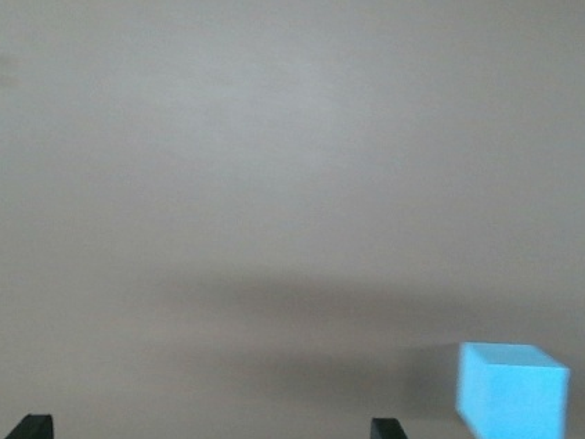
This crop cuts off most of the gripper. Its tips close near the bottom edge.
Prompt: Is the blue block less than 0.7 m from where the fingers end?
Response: yes

